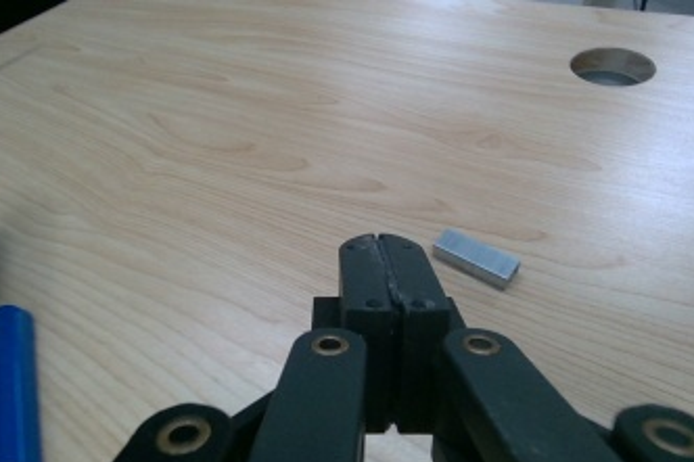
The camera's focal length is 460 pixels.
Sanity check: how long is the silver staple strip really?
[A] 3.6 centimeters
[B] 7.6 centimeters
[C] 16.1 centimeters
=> [A]
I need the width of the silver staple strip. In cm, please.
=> 1.5 centimeters
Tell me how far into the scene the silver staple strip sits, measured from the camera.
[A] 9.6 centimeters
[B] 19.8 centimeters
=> [B]
